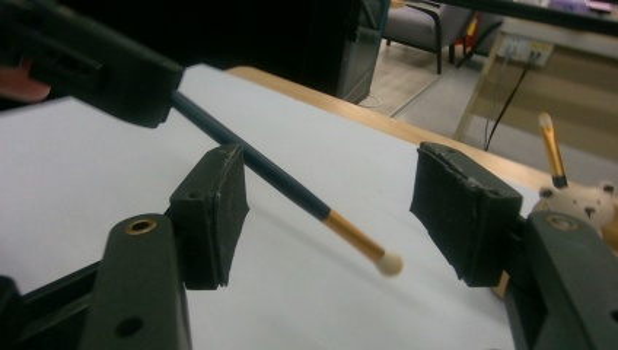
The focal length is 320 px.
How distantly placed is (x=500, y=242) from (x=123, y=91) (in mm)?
121

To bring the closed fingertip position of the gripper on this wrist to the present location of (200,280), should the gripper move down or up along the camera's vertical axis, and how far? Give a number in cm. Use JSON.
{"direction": "down", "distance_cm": 2.0}

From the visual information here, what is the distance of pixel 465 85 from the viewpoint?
2.89 m

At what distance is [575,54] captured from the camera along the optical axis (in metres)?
1.16

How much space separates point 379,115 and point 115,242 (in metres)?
0.49

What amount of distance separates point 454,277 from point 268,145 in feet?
0.76

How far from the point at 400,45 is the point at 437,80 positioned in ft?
3.83

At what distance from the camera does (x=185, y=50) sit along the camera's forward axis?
4.335ft

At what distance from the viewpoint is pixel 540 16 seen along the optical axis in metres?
0.87

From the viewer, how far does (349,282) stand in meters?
0.23

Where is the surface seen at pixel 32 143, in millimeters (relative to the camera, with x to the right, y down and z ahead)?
(-278, -31, 317)

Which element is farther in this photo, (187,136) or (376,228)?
(187,136)

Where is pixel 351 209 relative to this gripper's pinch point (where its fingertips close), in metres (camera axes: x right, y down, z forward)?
(0.032, 0.026, 0.184)

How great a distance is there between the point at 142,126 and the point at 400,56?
147.74 inches

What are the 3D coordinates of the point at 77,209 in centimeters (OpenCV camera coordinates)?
(-18.7, 2.8, 25.4)

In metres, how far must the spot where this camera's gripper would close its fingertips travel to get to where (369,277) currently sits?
0.15

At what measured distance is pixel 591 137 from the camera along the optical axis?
1.25 m

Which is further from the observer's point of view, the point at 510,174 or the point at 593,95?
the point at 593,95

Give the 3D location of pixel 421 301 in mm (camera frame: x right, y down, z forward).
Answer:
(81, 90, 225)

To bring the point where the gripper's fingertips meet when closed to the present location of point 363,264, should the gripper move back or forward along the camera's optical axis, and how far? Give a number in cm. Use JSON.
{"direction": "forward", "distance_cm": 13.4}

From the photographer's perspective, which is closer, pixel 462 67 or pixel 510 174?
pixel 510 174

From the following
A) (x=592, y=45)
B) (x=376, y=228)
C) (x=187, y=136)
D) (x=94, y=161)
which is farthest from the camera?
(x=592, y=45)

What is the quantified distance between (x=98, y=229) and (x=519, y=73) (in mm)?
1517

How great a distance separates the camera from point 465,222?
0.08 meters

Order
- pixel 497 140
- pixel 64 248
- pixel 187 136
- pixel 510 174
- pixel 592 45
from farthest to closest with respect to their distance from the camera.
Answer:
pixel 497 140 > pixel 592 45 > pixel 510 174 > pixel 187 136 > pixel 64 248

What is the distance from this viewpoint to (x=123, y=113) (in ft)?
0.36

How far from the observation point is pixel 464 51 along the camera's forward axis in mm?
3542
